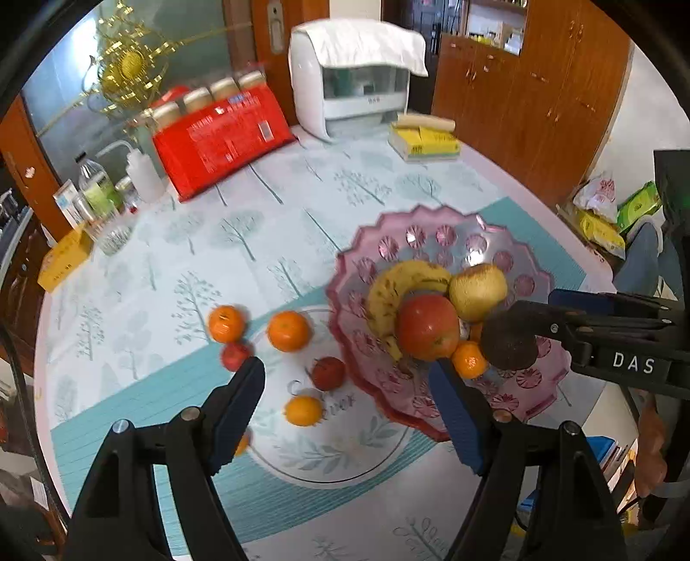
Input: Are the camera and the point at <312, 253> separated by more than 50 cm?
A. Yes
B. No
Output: B
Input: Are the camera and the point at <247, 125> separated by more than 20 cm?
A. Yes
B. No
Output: A
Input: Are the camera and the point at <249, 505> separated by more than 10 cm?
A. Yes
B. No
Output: A
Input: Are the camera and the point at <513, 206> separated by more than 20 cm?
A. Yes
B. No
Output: A
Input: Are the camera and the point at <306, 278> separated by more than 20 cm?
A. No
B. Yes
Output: B
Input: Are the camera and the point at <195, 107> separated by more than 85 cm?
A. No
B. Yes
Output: A
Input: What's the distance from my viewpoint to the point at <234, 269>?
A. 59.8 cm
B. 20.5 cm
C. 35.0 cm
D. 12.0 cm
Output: C
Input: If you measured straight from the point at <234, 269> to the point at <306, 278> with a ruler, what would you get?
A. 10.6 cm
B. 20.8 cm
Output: A
